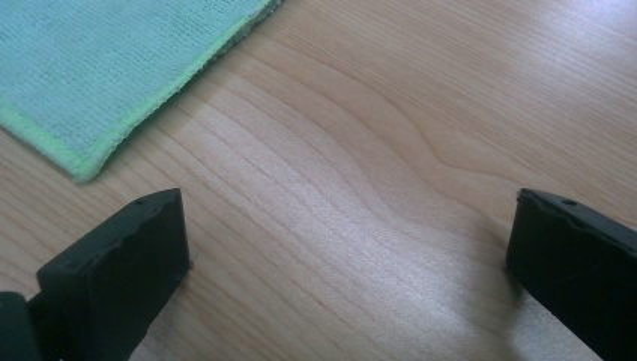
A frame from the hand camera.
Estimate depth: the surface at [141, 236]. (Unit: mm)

Roughly 67 mm.

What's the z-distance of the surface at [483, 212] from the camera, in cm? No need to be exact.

Roughly 10 cm.

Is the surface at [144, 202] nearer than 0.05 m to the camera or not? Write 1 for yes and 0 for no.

0

